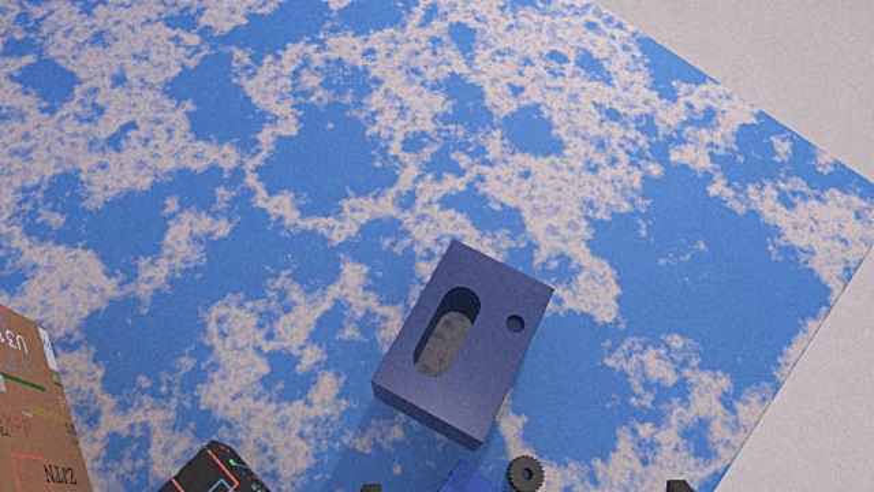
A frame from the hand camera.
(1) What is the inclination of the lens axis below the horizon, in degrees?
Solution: ~64 degrees
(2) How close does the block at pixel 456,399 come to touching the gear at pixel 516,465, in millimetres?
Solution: ~25 mm
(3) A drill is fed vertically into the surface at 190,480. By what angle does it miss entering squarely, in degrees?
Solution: ~0 degrees
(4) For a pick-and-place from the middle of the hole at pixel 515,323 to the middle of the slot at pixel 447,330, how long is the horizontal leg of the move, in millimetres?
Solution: ~46 mm
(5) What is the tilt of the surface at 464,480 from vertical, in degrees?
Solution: ~90 degrees
